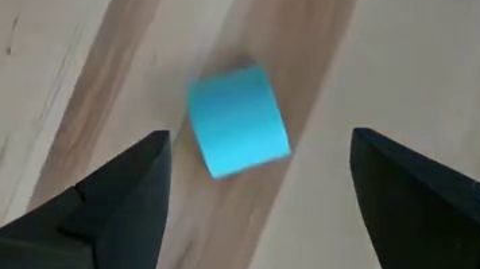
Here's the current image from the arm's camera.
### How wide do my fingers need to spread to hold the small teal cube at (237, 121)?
About 31 mm.

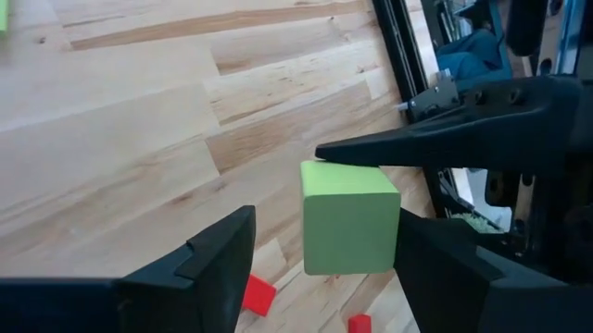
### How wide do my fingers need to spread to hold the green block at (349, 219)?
About 31 mm.

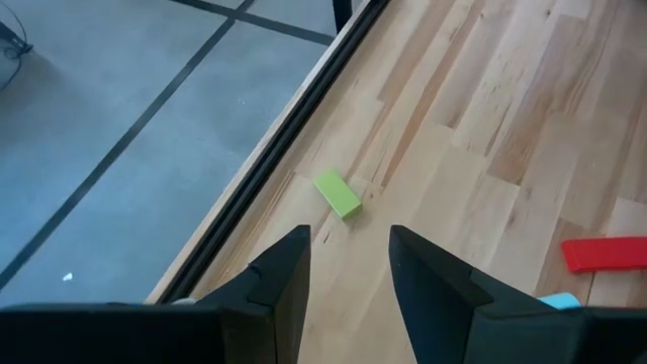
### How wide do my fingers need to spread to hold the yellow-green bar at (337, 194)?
About 31 mm.

